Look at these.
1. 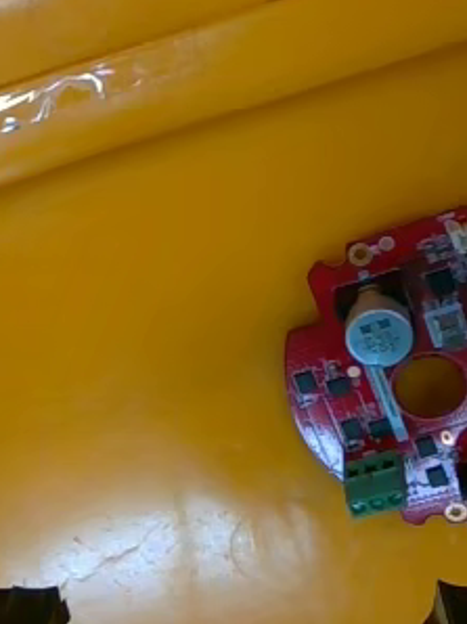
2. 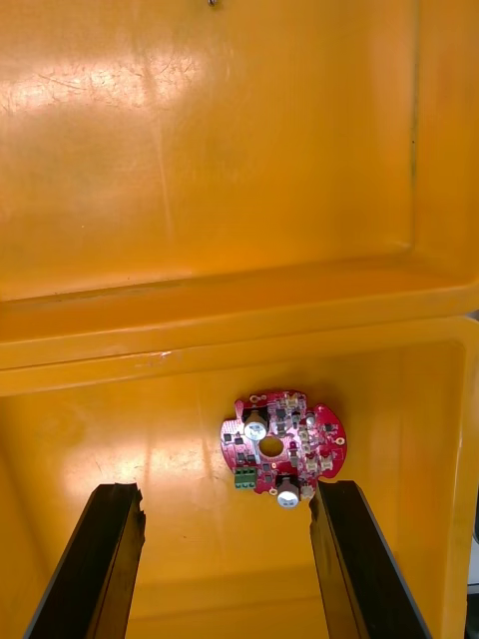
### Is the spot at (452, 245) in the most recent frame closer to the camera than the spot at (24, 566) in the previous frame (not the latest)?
yes

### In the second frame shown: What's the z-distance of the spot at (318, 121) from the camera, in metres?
0.227

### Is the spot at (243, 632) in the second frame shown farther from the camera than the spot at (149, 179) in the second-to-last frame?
yes

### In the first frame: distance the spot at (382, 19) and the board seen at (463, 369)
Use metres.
0.092

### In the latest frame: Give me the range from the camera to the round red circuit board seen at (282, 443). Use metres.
0.283

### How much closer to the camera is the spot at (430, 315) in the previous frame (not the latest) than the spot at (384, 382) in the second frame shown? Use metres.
0.075

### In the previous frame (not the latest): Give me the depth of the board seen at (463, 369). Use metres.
0.214

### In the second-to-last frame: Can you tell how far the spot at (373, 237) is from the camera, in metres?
0.204

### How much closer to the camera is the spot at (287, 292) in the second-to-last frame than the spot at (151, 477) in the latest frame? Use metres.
0.088

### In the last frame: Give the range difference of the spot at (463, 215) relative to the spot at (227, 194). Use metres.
-0.038

